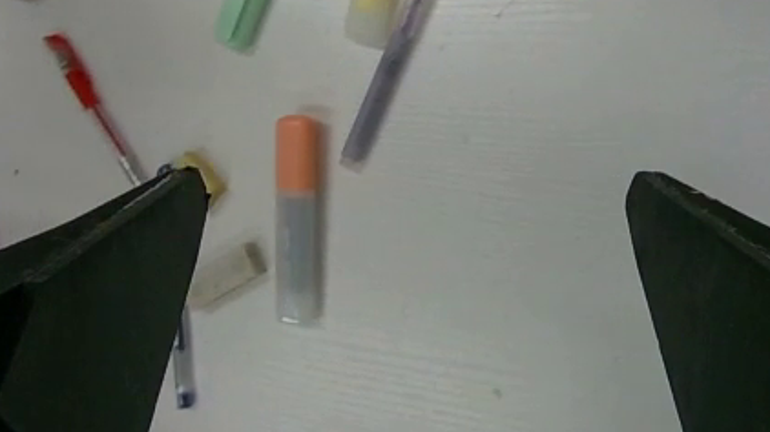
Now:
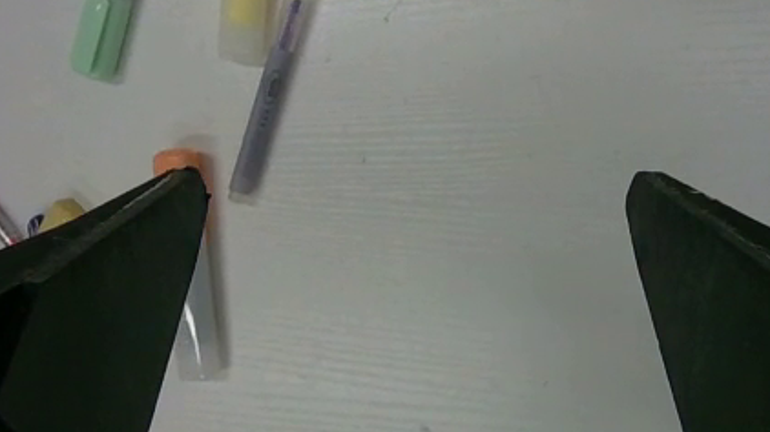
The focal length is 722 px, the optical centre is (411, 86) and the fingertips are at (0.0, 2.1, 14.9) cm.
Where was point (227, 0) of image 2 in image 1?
out of view
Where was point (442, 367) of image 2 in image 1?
[519, 336]
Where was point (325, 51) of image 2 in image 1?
[440, 40]
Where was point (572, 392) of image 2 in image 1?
[638, 372]
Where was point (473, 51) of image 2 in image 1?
[575, 51]
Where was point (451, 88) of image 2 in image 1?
[552, 82]
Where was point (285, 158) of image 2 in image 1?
[394, 133]
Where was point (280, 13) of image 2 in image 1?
[403, 3]
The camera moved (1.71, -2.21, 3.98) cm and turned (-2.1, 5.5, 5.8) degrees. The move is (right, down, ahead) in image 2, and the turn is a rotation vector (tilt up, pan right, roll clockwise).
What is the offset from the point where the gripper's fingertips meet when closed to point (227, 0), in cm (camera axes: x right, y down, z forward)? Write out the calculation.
In image 1: out of view, so can't triangulate
Estimated depth ~ 35.4 cm
Right of the camera = (x - centre x) * depth / focal length = (227 - 411) * 35.4 / 722 = -9.0 cm
Down from the camera = (y - centre y) * depth / focal length = (0 - 86) * 35.4 / 722 = -4.2 cm
Offset = (right, down, depth) - fingertips = (-9.0, -4.2, 35.4) - (0.0, 2.1, 14.9) = (-9.0, -6.3, 20.5) cm
Between the fingers? no
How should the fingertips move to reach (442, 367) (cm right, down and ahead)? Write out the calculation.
In image 1: (519, 336)
Lens distortion: small
Corrected for the turn = (519, 336) rotated by (2.1, -5.5, -5.8) degrees = (471, 296)
Shift in y = 296 - 367 = -71 px
Pixels from centre = 296 - 86 = 210 px
Depth = (focal length * move down - pixels from centre * move ahead) / shift = (722 * (-2.21) - 210 * 3.98) / (-71) = (-1595.62 - 835.8) / (-71) = -2431.42 / (-71) = 34.2 cm
Right of the camera = (x - centre x) * depth / focal length = (442 - 411) * 34.2 / 722 = 1.5 cm
Down from the camera = (y - centre y) * depth / focal length = (367 - 86) * 34.2 / 722 = 13.3 cm
Offset = (right, down, depth) - fingertips = (1.5, 13.3, 34.2) - (0.0, 2.1, 14.9) = (1.5, 11.2, 19.3) cm
Between the fingers? no
